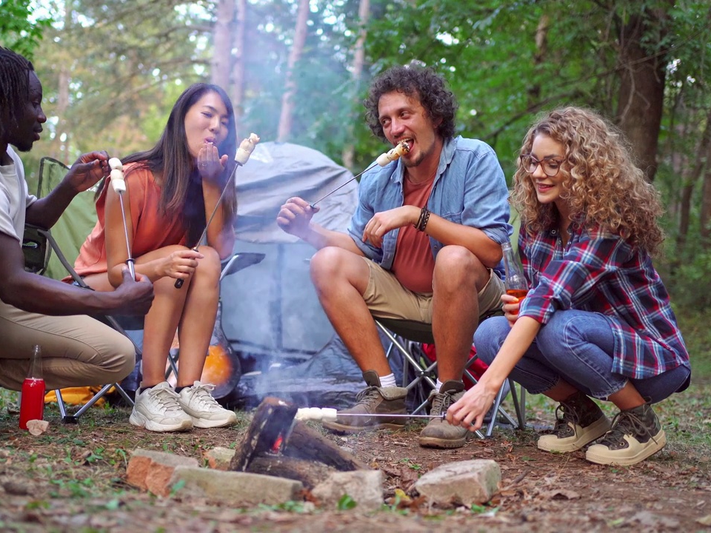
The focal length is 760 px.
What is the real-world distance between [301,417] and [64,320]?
3.03 feet

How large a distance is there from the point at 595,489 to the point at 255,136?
184 cm

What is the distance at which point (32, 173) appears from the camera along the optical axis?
12.0 m

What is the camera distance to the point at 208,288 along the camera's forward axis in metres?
3.07

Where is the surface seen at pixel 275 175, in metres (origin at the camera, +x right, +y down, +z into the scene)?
(-0.49, -0.55, 4.60)

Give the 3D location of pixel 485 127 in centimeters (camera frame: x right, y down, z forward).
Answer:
(149, -160, 882)

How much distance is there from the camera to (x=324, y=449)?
2.41 m

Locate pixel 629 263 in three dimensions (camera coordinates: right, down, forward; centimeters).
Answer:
(96, -1, 270)

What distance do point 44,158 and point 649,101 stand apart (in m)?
4.99

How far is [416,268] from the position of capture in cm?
342

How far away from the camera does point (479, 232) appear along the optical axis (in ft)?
10.4

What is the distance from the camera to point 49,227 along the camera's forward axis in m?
3.12

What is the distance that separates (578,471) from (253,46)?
565 inches

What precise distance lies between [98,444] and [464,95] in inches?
306

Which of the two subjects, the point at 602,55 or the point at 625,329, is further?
the point at 602,55

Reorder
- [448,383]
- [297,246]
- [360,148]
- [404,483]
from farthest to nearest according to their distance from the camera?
1. [360,148]
2. [297,246]
3. [448,383]
4. [404,483]

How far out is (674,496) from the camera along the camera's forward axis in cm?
229

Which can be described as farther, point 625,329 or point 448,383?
point 448,383

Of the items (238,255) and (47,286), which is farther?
(238,255)

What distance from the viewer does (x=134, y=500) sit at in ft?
6.30

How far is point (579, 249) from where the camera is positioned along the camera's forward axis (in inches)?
102

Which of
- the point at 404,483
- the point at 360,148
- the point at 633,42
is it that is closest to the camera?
the point at 404,483

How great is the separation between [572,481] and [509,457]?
15.6 inches
